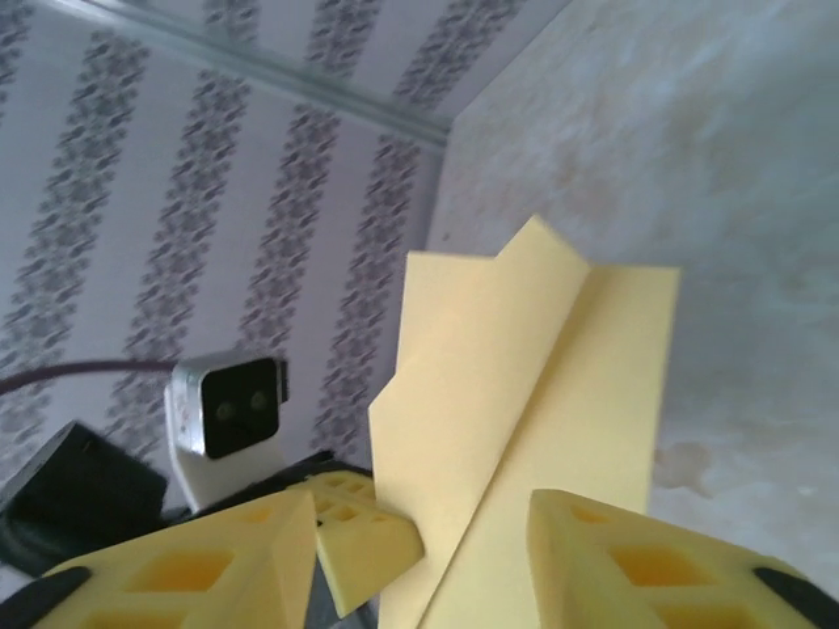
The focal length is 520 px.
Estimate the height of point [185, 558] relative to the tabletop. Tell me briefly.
It's 23.6 cm up.
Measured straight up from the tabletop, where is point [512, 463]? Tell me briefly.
Its height is 14.7 cm.
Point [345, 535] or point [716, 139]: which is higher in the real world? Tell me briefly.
It's point [345, 535].
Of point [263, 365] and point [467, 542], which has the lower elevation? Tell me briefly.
Point [467, 542] is lower.
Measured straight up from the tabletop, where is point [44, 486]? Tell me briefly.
It's 29.7 cm up.
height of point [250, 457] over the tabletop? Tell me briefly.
It's 21.6 cm up.
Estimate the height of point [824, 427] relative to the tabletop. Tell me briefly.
It's 0.0 cm up.
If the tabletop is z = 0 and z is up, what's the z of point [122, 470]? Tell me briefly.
Its height is 27.1 cm.
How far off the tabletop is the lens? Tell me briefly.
The camera is at 23.8 cm.
